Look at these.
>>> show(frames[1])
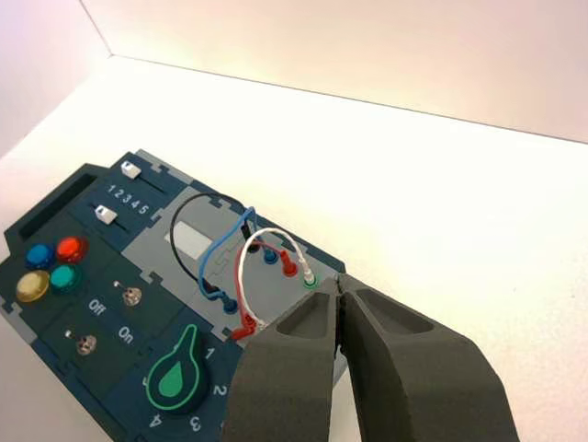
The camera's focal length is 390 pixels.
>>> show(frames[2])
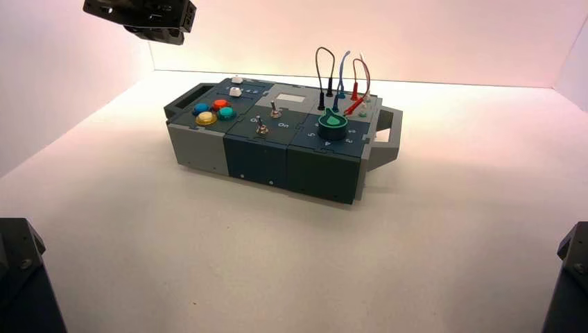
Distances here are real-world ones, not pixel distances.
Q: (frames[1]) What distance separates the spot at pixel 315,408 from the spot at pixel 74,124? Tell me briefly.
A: ~28.9in
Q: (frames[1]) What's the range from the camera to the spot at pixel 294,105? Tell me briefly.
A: Approximately 23.4in.
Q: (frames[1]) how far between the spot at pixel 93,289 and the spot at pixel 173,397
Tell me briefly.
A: Approximately 5.9in.
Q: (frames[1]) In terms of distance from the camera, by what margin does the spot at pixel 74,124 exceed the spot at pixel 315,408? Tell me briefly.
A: Roughly 23.7in farther from the camera.
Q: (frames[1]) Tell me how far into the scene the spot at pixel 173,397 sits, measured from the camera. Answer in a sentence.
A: It's roughly 11.3in from the lens.
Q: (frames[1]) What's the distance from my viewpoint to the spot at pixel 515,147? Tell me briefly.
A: About 18.8in from the camera.
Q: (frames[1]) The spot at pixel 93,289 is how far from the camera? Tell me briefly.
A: 14.8in.
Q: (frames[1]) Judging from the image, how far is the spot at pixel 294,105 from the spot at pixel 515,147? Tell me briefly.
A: About 12.3in.
